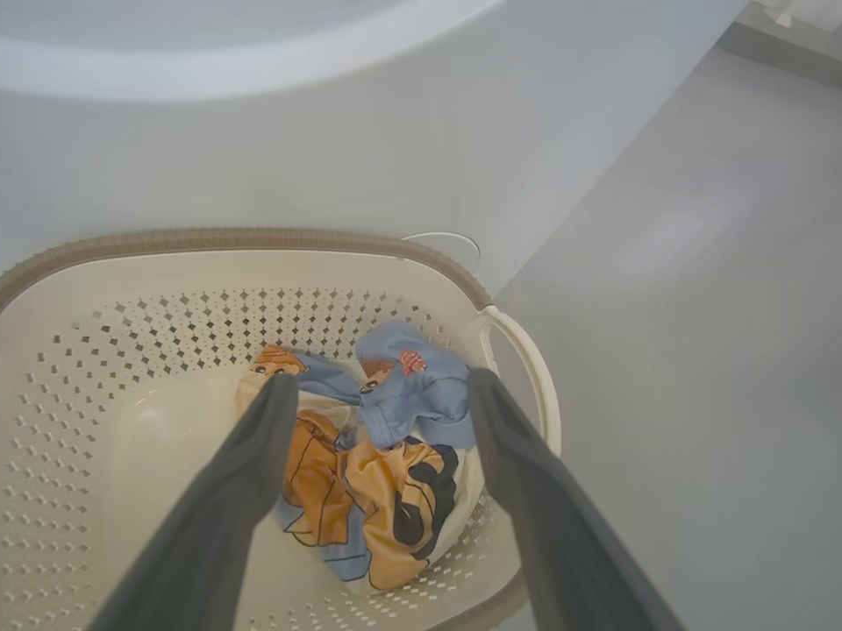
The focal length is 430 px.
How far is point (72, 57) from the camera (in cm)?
17.6
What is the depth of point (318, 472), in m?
0.311
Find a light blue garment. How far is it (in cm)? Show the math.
Position in the image: (419, 400)
Endpoints: (410, 325), (417, 431)
Span in pixels = sqrt((417 - 410)^2 + (431 - 325)^2) = 106 px
Real span ≈ 7.1 cm
Distance = focal length * real span / span in pixels = 430 * 7.1 / 106 = 28.8 cm
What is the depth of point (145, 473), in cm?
32.3
